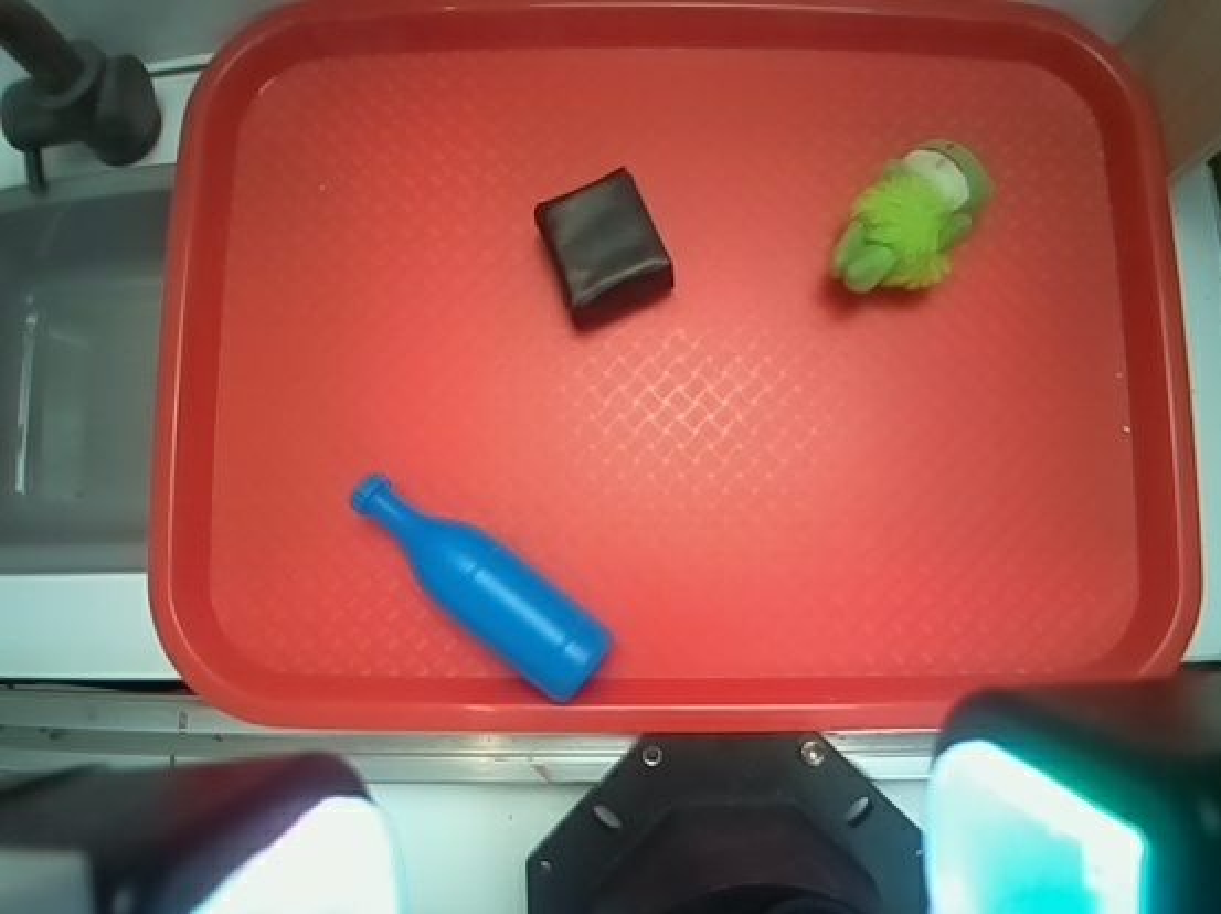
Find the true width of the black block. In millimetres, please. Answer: around 43 mm
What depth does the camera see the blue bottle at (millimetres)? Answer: around 266 mm
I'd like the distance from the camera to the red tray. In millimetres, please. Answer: around 292 mm
